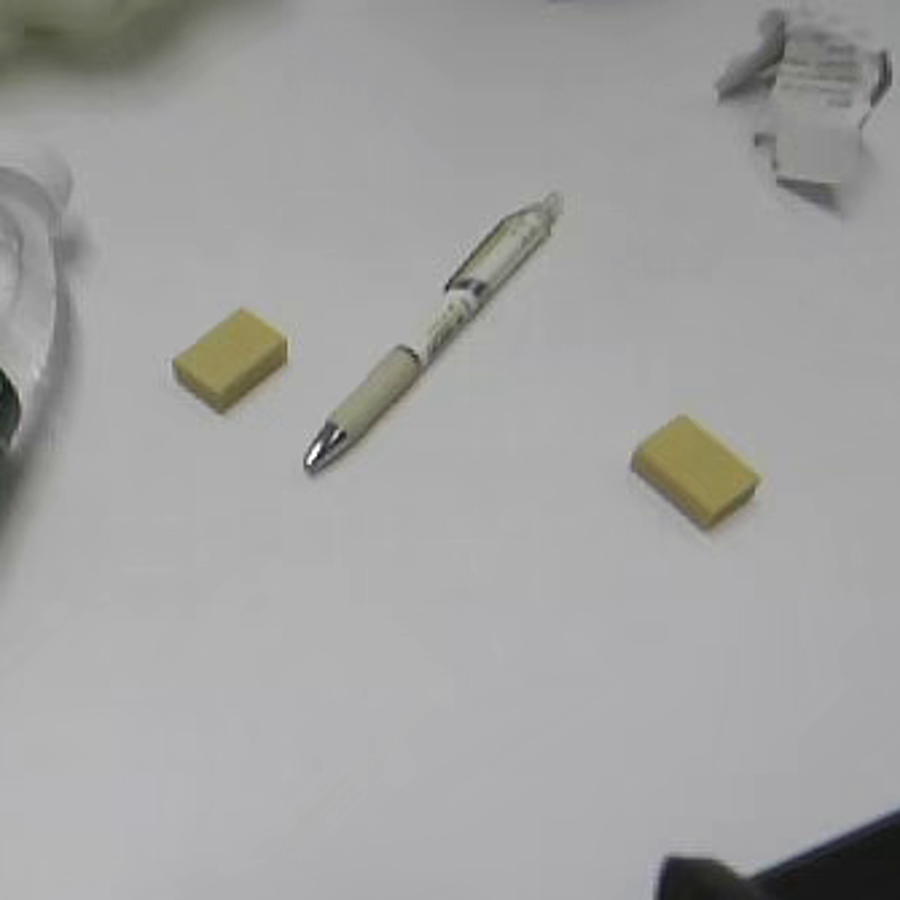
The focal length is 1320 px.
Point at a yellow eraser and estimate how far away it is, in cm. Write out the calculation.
Location: (686, 463)
Edge pixels: (654, 436), (738, 507)
Size in pixels = sqrt((738 - 654)^2 + (507 - 436)^2) = 110 px
Real size ≈ 3.4 cm
Depth = focal length * real size / size in pixels = 1320 * 3.4 / 110 = 40.8 cm
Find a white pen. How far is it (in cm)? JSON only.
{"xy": [506, 248], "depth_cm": 45.9}
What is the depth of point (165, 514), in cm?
41.1
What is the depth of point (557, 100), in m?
0.512
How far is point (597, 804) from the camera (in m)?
0.360
